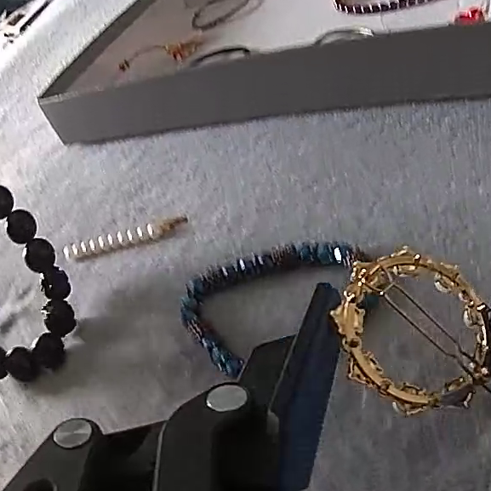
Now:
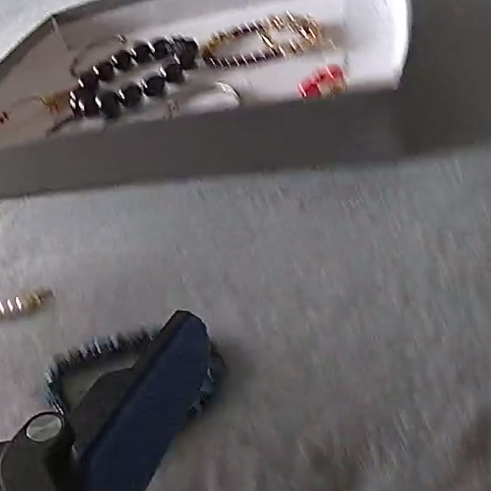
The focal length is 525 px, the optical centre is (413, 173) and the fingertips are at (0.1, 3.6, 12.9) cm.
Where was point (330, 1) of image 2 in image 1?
out of view
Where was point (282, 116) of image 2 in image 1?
[433, 42]
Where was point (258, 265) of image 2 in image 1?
[413, 184]
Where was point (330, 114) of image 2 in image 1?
[481, 40]
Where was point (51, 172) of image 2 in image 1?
[182, 108]
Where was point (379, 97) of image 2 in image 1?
out of view
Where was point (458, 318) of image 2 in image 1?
out of view
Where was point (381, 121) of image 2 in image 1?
out of view
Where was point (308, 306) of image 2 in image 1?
[468, 221]
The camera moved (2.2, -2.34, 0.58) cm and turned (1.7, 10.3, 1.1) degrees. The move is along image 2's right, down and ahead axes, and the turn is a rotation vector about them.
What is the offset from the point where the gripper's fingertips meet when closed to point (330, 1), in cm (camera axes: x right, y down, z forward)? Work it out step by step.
Match in image 1: out of view, so can't triangulate
Depth by eye ≈ 34.2 cm
Right of the camera ≈ -5.7 cm
Down from the camera ≈ -11.7 cm
Offset = (right, down, depth) - fingertips = (-5.7, -11.7, 34.2) - (0.1, 3.6, 12.9) = (-5.8, -15.3, 21.3) cm
Would closing now pinch that exact spot? no
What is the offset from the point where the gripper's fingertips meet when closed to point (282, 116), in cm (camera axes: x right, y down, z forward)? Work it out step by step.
Match in image 1: (433, 42)
Lens distortion: small
Without the rotation = (433, 42) rotated by (-1.7, -10.3, -1.1) degrees = (336, 58)
Disparity in y = 58 - 116 = -58 px
Pixels from centre = 58 - 173 = -115 px
Depth = (focal length × move down - pixels from centre × move ahead) / disparity = (525 × (-2.34) - (-115) × 0.58) / (-58) = (-1228.5 - (-66.7)) / (-58) = -1161.8 / (-58) = 20.0 cm
Right of the camera = (x - centre x) × depth / focal length = (282 - 413) × 20.0 / 525 = -5.0 cm
Down from the camera = (y - centre y) × depth / focal length = (116 - 173) × 20.0 / 525 = -2.2 cm
Offset = (right, down, depth) - fingertips = (-5.0, -2.2, 20.0) - (0.1, 3.6, 12.9) = (-5.1, -5.8, 7.1) cm
Would closing now pinch that exact spot? no
